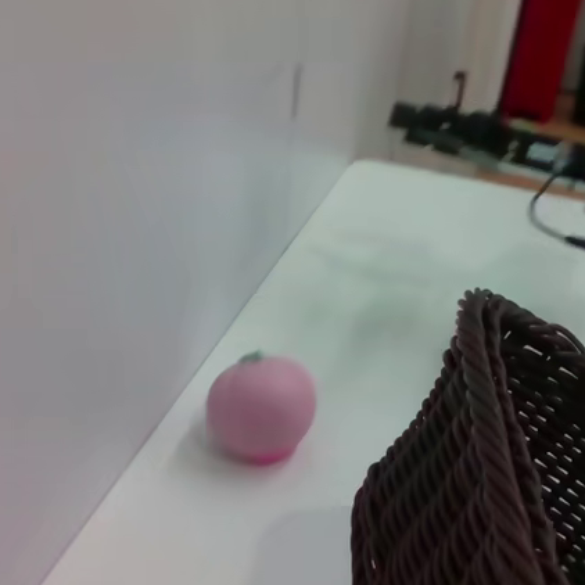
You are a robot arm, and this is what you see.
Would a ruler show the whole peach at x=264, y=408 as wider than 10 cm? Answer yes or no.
No
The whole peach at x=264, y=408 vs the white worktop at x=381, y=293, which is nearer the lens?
whole peach
